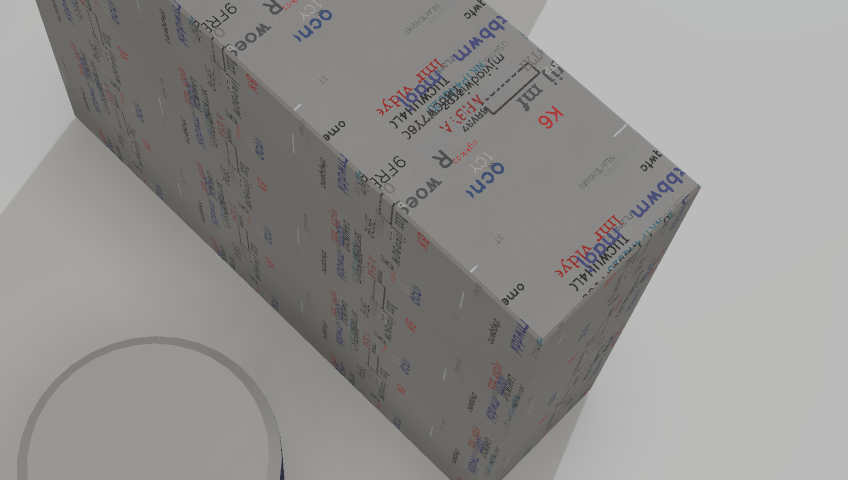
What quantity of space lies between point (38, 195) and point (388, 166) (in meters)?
0.223

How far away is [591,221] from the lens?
361 mm

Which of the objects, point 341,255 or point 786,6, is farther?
point 786,6

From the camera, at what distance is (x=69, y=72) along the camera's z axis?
0.514m

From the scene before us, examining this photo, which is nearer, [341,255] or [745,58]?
[341,255]

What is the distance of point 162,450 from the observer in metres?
0.472

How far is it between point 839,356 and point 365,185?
245mm

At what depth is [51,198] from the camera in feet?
1.779

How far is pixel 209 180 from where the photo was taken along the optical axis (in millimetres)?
473

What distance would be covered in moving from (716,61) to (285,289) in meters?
0.204

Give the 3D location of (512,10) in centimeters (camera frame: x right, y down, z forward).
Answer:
(3.5, -9.2, 58.6)

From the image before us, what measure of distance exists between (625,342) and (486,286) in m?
0.191

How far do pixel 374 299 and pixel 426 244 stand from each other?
0.228 ft

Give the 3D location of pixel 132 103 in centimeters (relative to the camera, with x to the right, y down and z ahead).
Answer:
(-9.5, -4.5, 47.9)

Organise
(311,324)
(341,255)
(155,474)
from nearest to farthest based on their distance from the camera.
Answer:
(341,255) → (155,474) → (311,324)

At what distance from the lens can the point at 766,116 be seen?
1.882 feet

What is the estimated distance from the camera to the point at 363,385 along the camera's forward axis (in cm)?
50.8

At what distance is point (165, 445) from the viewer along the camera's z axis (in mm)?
473

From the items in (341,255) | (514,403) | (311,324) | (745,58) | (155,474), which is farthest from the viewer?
(745,58)

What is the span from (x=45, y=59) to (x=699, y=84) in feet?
0.837

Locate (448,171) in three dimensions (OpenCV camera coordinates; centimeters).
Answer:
(0.6, -1.7, 36.4)

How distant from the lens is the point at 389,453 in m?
0.512

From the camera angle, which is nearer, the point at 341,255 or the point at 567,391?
the point at 341,255
